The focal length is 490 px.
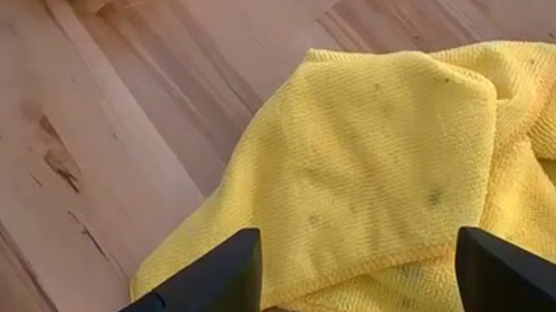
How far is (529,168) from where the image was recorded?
0.22 metres

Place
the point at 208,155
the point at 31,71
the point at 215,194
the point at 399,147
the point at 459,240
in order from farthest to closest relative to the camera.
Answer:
the point at 31,71 → the point at 208,155 → the point at 215,194 → the point at 399,147 → the point at 459,240

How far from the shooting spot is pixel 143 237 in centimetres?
25.2

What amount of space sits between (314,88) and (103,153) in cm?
12.3

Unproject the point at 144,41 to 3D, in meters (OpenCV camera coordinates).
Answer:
(-0.075, -0.065, 0.288)

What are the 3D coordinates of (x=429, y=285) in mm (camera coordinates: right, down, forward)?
(64, 55, 203)

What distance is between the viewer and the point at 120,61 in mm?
286

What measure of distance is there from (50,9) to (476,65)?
0.801 feet

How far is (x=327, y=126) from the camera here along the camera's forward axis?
0.22 meters

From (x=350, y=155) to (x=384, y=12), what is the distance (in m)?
0.10

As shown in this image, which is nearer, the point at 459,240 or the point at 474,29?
the point at 459,240

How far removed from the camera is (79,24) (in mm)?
298

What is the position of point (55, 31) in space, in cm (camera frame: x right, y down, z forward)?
(-12.9, -7.3, 29.8)

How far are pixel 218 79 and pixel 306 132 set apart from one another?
0.258 ft

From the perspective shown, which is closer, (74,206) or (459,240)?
(459,240)

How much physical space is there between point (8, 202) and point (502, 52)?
0.26 m

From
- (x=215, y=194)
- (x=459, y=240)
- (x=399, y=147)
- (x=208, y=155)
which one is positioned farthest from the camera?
(x=208, y=155)

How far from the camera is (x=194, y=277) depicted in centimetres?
8.0

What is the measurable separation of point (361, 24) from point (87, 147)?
0.16m

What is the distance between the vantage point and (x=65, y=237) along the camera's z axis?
25.8cm

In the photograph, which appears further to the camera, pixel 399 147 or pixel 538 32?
pixel 538 32

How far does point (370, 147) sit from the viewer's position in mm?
211

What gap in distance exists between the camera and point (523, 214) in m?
0.21
